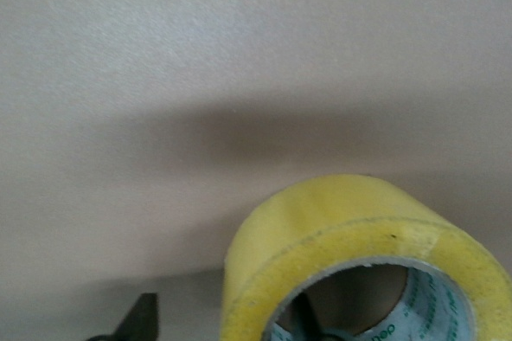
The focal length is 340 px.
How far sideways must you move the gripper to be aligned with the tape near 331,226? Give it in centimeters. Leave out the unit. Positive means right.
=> +3.9
